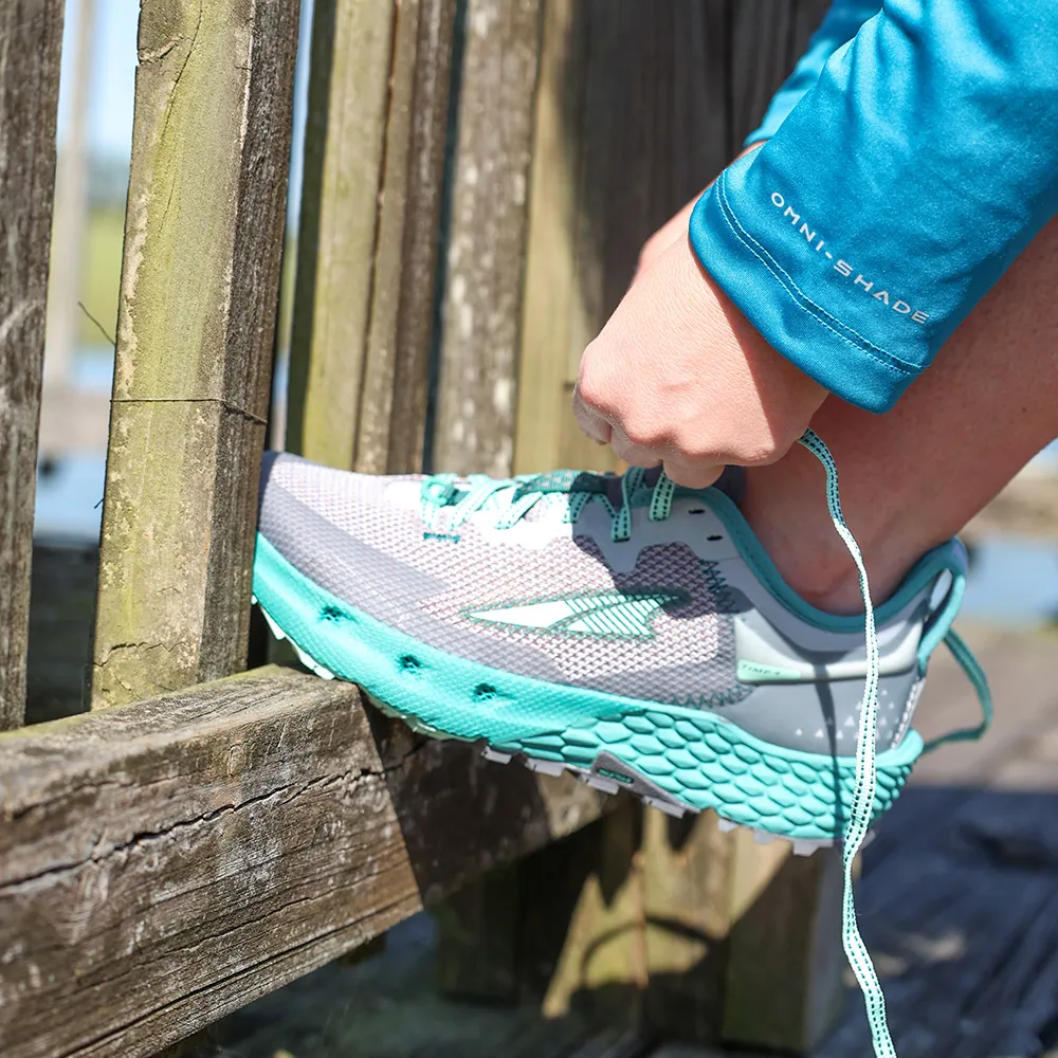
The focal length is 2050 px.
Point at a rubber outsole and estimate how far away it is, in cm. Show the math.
Position in the image: (577, 723)
Edge pixels: (270, 622), (878, 813)
Size in pixels = sqrt((878 - 270)**2 + (813 - 622)**2) = 637 px
True size ~ 24.9 cm
Depth = focal length * true size / size in pixels = 2050 * 24.9 / 637 = 80.1 cm
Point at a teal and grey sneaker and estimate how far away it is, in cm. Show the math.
Position in the image: (598, 635)
Edge pixels: (259, 540), (920, 741)
Size in pixels = sqrt((920 - 259)**2 + (741 - 540)**2) = 691 px
True size ~ 27.1 cm
Depth = focal length * true size / size in pixels = 2050 * 27.1 / 691 = 80.4 cm
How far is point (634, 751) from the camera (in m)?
0.805
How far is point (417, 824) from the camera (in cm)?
86.2
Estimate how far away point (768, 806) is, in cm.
81.0
